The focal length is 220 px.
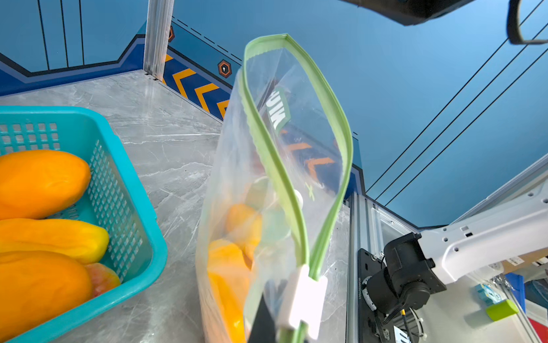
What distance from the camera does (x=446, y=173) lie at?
0.59m

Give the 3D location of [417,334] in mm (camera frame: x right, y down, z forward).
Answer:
(279, 294, 433)

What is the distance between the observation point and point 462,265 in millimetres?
323

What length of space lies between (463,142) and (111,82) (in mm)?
883

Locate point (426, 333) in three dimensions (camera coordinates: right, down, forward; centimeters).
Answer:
(30.8, 30.4, 45.0)

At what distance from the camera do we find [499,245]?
299mm

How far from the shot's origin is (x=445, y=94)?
0.51 meters

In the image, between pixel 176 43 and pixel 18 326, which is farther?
pixel 176 43

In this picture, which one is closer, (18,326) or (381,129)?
(18,326)

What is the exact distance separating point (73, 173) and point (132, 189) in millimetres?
94

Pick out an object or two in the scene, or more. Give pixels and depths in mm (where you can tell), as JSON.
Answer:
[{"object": "white slider", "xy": [303, 301], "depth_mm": 75}, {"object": "green zipper strip", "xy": [269, 149]}]

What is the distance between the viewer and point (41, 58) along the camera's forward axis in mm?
445

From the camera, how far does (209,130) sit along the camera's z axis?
58.9 centimetres

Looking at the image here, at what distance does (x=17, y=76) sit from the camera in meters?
0.42

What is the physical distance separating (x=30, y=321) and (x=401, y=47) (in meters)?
0.68

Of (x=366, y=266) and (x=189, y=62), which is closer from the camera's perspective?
(x=366, y=266)

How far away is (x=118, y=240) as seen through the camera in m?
0.28

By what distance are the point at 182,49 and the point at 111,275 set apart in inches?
24.11
